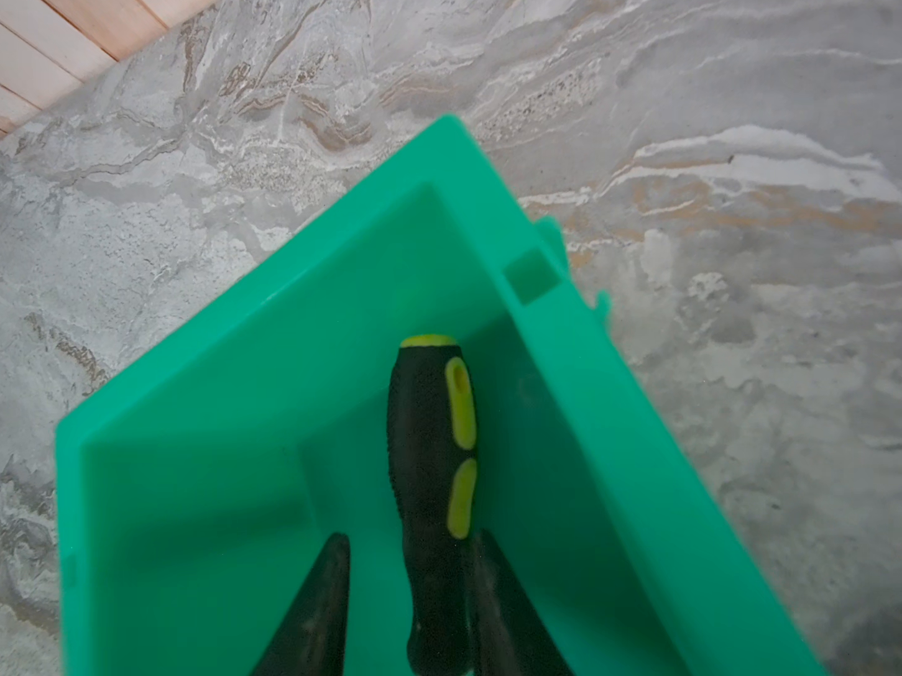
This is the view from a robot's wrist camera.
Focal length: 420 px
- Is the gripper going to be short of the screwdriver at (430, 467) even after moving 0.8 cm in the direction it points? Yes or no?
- Yes
